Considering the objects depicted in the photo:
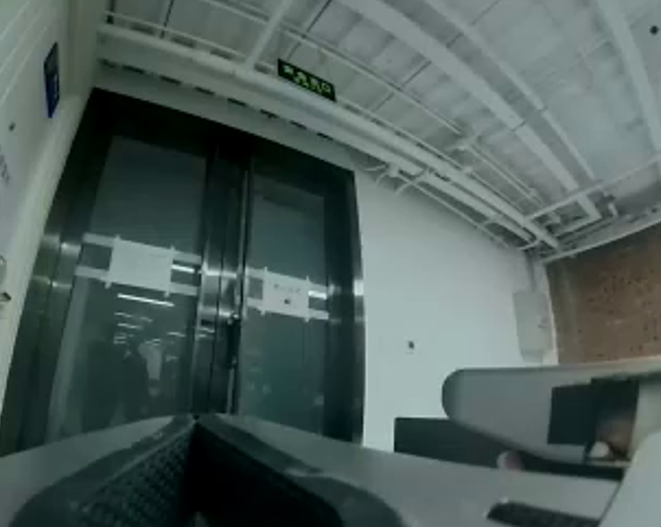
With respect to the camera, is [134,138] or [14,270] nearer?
[14,270]

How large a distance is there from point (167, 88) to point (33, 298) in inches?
58.34

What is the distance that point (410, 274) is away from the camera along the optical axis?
2.55 meters

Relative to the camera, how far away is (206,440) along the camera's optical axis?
92 millimetres

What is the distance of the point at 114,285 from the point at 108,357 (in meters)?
0.35

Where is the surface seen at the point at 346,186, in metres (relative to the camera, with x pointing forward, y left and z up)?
(2.416, -0.129, 0.540)

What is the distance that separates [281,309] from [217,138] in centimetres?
113.5

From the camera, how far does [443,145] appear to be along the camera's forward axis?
2.51 meters

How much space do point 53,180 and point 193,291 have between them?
2.877ft

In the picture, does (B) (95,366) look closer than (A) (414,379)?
Yes

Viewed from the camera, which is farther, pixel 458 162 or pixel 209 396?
pixel 458 162

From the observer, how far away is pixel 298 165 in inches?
89.68

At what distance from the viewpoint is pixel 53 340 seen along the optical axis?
1.07 meters

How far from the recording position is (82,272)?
1224 mm

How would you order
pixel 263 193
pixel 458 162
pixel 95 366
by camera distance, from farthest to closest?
pixel 458 162
pixel 263 193
pixel 95 366

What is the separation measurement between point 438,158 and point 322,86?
1262 millimetres

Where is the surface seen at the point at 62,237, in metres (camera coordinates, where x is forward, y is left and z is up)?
(1.183, 1.223, 0.124)

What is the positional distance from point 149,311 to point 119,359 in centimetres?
27.7

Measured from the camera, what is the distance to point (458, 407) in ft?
0.49

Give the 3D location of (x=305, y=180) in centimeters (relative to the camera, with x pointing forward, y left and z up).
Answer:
(233.7, 15.9, 58.5)

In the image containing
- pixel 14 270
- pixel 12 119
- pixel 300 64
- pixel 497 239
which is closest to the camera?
pixel 12 119

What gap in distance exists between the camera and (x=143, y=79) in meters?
1.61

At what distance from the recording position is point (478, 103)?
7.098 ft
